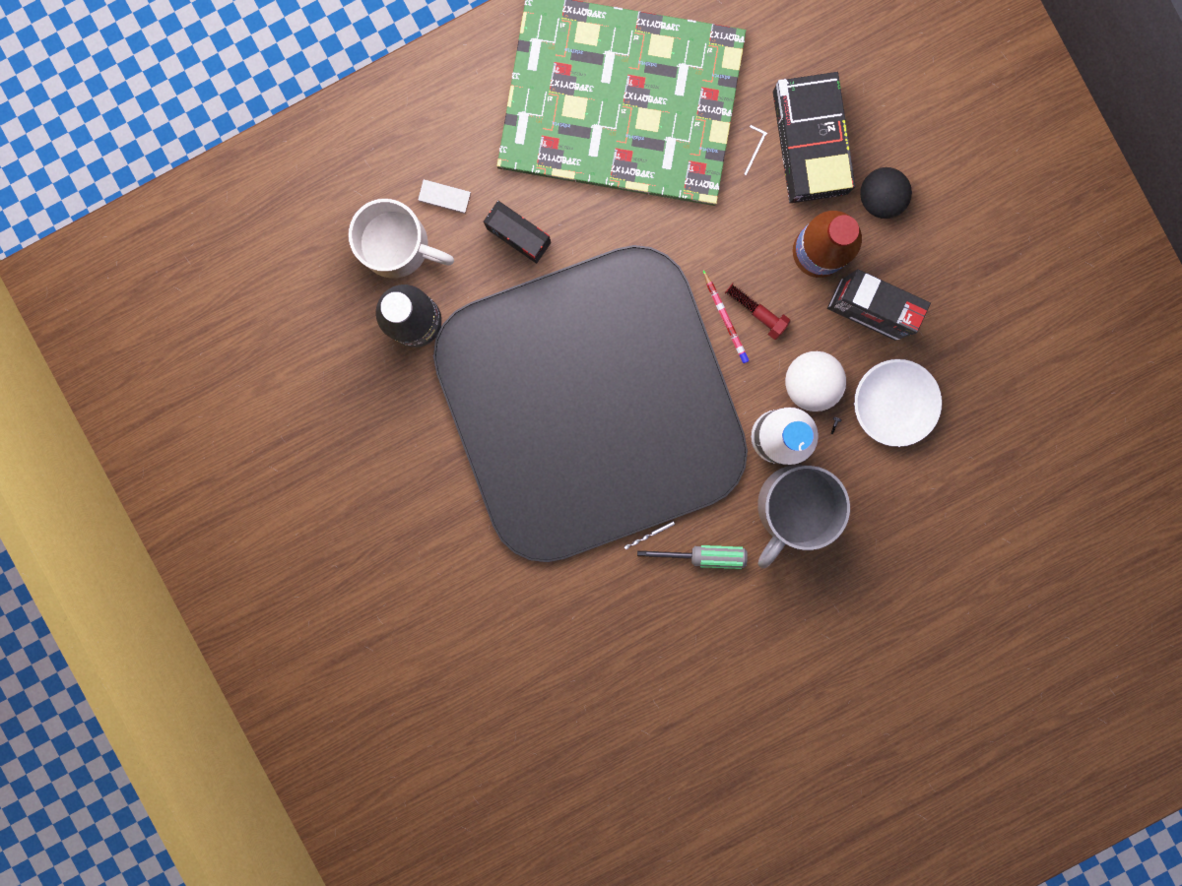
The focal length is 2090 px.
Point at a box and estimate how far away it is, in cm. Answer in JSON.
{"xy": [814, 137], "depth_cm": 227.0}
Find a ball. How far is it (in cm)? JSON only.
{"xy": [816, 381], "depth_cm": 227.8}
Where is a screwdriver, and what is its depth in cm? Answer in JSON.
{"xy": [707, 556], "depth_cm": 232.2}
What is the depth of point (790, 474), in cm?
234.1
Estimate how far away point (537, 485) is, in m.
2.342
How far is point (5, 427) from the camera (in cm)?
203.7
